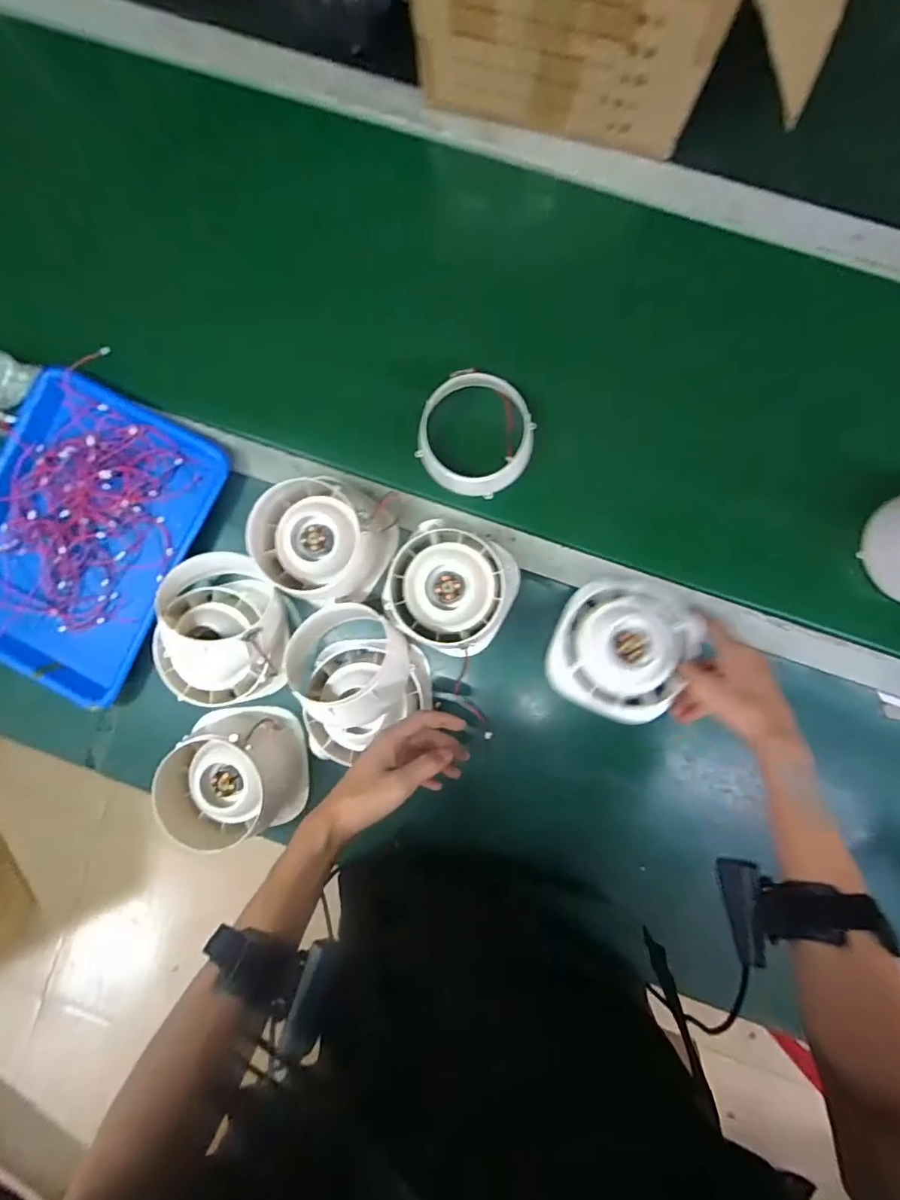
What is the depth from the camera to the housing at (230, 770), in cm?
57.2
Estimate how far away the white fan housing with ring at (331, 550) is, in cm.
56.4
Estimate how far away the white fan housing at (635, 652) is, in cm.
54.4
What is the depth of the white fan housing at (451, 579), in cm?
56.1
